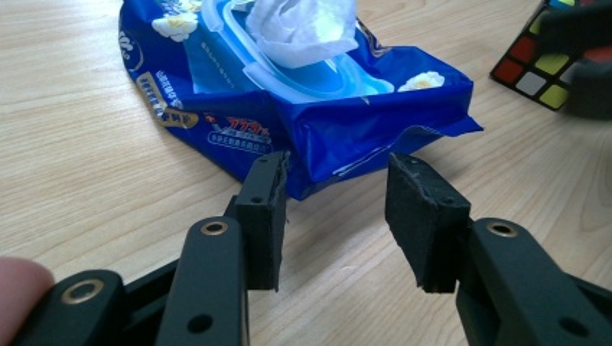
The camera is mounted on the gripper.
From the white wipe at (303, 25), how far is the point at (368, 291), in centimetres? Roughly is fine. 12
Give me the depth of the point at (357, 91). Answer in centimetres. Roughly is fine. 16
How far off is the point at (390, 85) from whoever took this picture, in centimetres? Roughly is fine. 17
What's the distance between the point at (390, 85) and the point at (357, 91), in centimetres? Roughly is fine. 2
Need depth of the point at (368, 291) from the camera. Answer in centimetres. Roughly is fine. 13
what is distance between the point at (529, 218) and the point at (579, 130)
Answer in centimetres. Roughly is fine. 11
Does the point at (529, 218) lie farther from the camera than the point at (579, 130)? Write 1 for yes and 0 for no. 0
